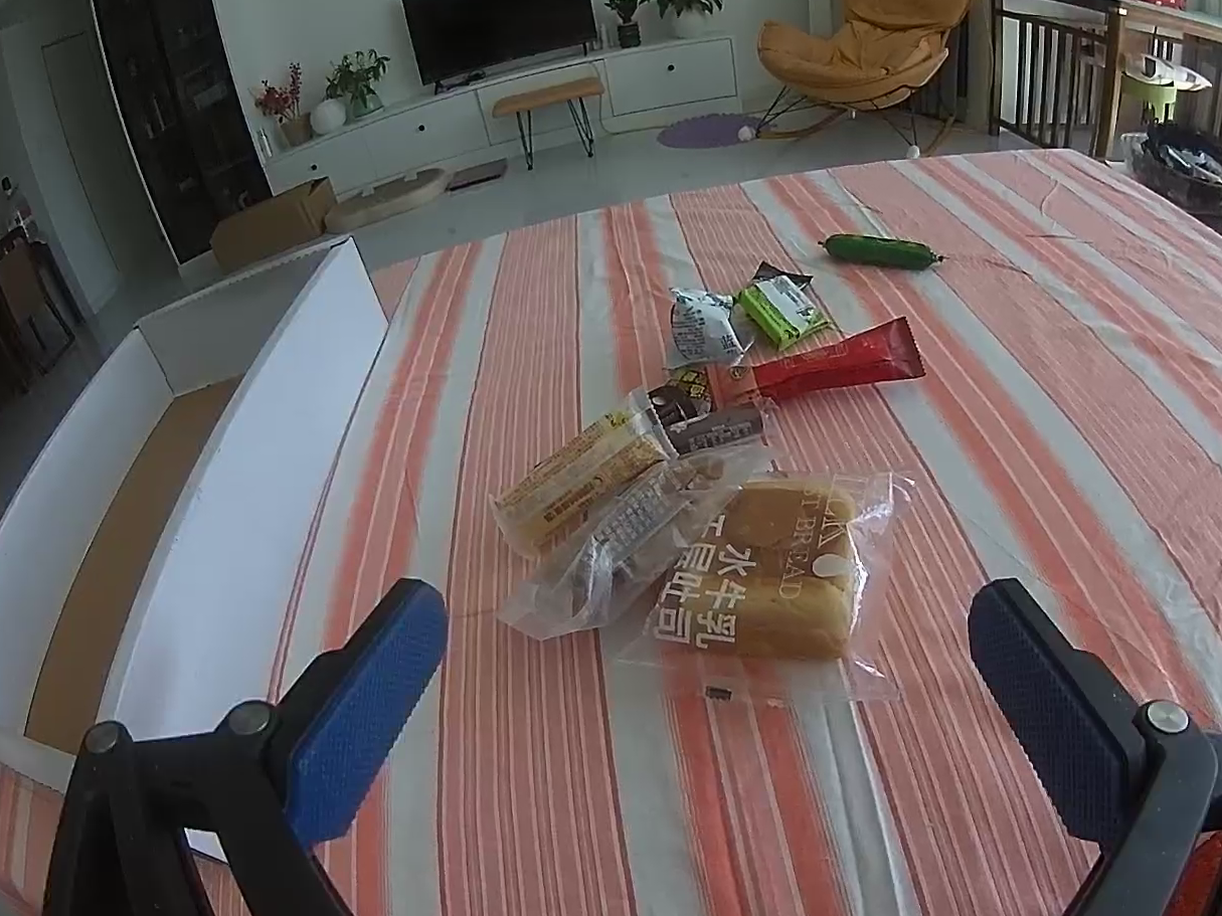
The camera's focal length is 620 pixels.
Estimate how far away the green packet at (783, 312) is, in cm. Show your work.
Real size ≈ 5.4 cm
Opposite edges: (755, 282), (805, 336)
Size in the image = √((805 − 755)² + (336 − 282)²) = 74 px
Depth = focal length × real size / size in the image = 620 × 5.4 / 74 = 45.2 cm
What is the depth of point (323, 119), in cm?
234.5
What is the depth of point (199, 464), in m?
0.256
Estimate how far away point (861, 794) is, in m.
0.204
